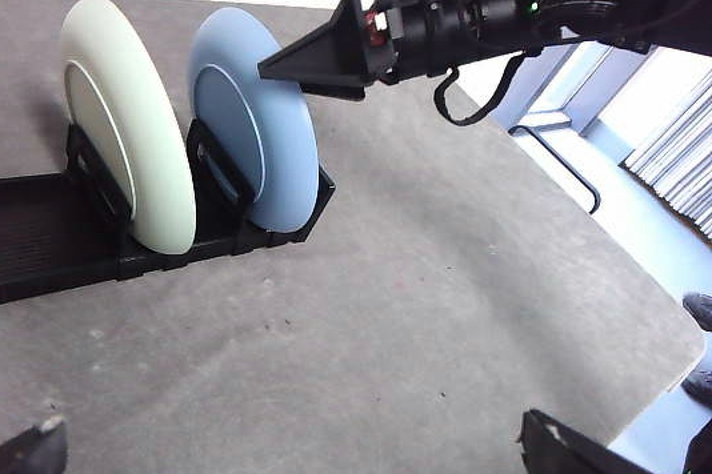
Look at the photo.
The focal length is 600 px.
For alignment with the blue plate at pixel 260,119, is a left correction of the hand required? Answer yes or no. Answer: Yes
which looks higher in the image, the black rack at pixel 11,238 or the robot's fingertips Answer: The black rack at pixel 11,238
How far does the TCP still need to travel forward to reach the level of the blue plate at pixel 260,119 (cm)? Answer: 37.5 centimeters
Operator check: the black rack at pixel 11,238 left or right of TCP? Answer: Left
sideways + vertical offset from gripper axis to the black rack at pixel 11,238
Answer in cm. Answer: 23.0 centimeters to the left, 6.4 centimeters down
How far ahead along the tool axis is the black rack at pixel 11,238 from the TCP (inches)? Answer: 14.5 inches
